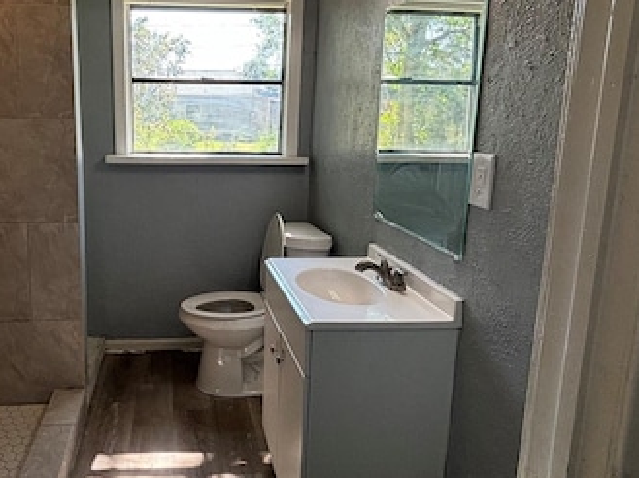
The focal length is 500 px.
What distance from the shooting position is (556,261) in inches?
23.4

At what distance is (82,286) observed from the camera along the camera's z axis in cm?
217

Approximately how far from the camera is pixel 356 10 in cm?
218

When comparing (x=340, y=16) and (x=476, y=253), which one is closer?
(x=476, y=253)

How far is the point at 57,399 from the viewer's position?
211 cm

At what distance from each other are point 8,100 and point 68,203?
0.51m

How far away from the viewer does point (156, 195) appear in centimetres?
267

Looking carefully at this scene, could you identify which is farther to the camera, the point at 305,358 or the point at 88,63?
the point at 88,63

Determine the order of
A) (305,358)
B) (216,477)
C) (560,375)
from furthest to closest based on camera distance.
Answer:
1. (216,477)
2. (305,358)
3. (560,375)

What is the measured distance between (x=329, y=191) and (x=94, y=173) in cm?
129

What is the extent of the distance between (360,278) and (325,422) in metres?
0.56

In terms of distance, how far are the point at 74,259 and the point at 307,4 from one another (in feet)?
5.99

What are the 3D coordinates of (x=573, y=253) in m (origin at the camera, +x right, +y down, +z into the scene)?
(0.23, 0.01, 0.57)

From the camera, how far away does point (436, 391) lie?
156 cm

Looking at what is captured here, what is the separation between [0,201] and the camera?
1940 mm

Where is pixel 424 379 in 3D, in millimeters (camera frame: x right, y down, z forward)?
(263, 389, 1541)

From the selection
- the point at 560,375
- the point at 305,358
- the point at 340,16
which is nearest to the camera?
the point at 560,375

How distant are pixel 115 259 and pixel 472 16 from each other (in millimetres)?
2143

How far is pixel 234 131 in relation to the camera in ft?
9.16

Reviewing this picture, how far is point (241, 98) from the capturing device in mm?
2767

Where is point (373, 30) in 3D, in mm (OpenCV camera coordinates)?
(187, -824, 2012)

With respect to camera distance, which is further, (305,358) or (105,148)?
(105,148)

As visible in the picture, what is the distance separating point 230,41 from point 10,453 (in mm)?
2267
